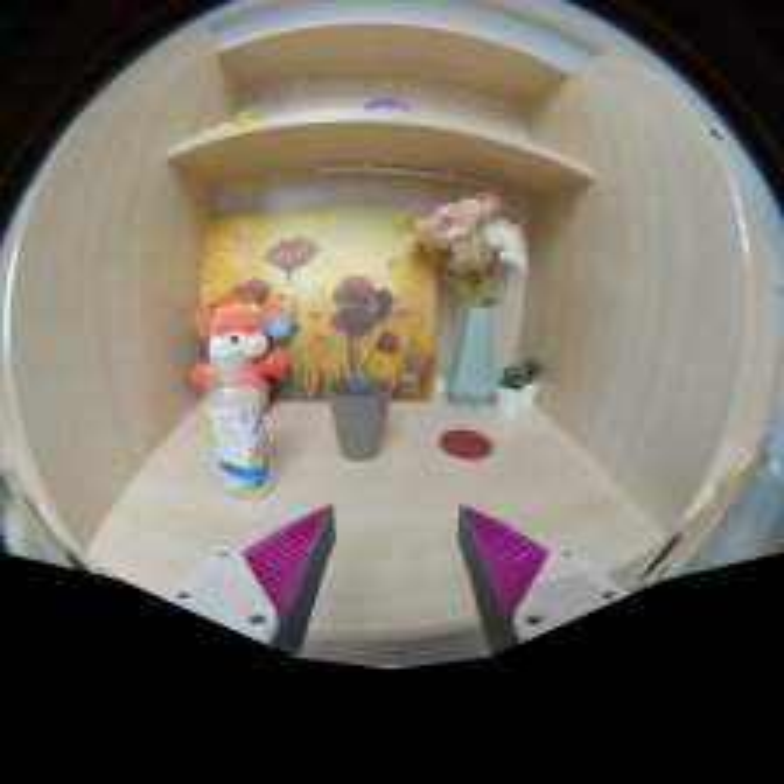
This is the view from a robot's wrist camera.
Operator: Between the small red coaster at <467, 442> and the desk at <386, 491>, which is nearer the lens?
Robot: the desk
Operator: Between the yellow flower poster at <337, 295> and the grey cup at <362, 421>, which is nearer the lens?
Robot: the grey cup
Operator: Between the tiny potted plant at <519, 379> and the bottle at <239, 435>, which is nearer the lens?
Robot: the bottle
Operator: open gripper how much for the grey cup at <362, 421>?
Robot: 7.0 centimetres
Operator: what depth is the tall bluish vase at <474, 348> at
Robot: 56.0 centimetres
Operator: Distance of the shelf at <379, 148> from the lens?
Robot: 42.6 centimetres
